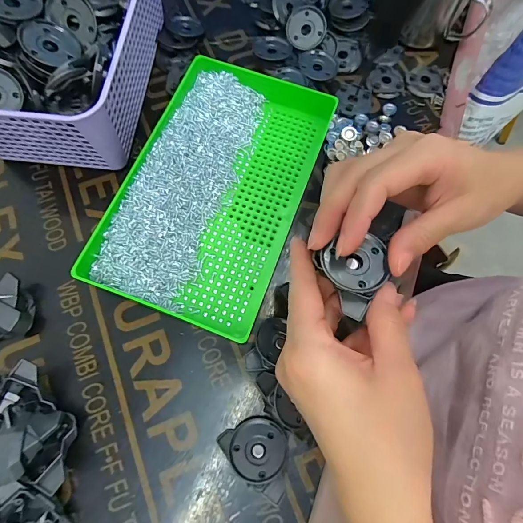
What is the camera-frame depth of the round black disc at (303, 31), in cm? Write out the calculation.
Edge pixels: (306, 5), (306, 50)
True size across the line of sight ≈ 5.0 cm
Size in pixels = 50 - 5 = 45 px
Focal length ≈ 330 px
Distance = focal length * true size / size in pixels = 330 * 5.0 / 45 = 36.7 cm
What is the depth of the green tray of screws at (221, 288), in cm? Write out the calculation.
Edge pixels: (261, 73), (165, 313)
True size across the line of sight ≈ 23.5 cm
Size in pixels = sqrt((261 - 165)^2 + (313 - 73)^2) = 258 px
Distance = focal length * true size / size in pixels = 330 * 23.5 / 258 = 30.1 cm
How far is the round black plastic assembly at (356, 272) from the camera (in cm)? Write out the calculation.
Edge pixels: (318, 250), (360, 323)
True size across the line of sight ≈ 5.2 cm
Size in pixels = sqrt((360 - 318)^2 + (323 - 250)^2) = 84 px
Distance = focal length * true size / size in pixels = 330 * 5.2 / 84 = 20.4 cm
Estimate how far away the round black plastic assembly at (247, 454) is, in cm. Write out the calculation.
Edge pixels: (219, 435), (281, 498)
True size across the line of sight ≈ 6.6 cm
Size in pixels = sqrt((281 - 219)^2 + (498 - 435)^2) = 88 px
Distance = focal length * true size / size in pixels = 330 * 6.6 / 88 = 24.8 cm
